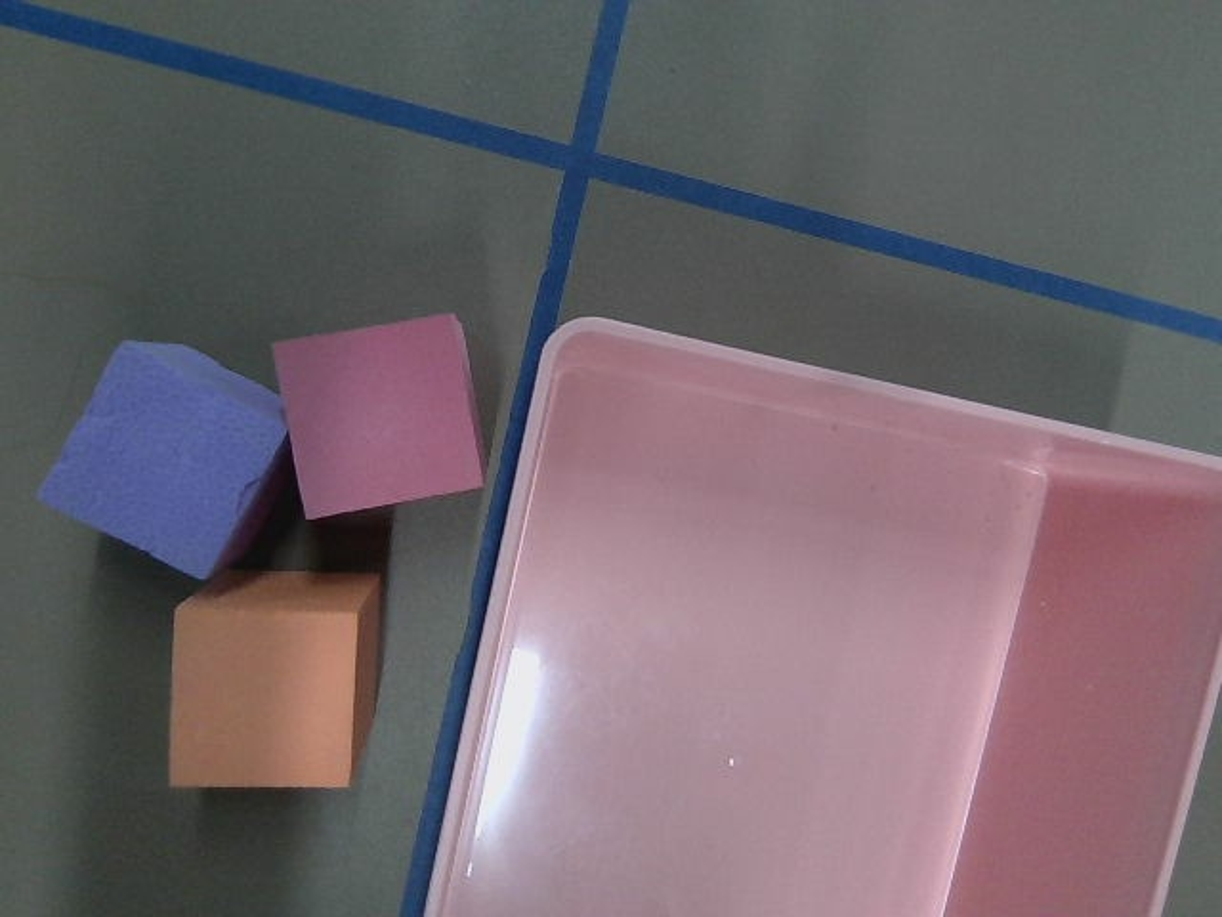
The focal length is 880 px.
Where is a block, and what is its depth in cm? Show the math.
Location: (379, 400)
Opposite edges: (291, 430), (471, 398)
Size in pixels = sqrt((471 - 291)^2 + (430 - 398)^2) = 183 px
True size: about 6.0 cm
Depth = focal length * true size / size in pixels = 880 * 6.0 / 183 = 28.9 cm
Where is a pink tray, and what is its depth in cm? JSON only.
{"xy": [842, 644], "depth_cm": 38.2}
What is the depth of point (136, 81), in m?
0.33
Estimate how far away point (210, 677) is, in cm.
29.5
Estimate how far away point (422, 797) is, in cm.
36.7
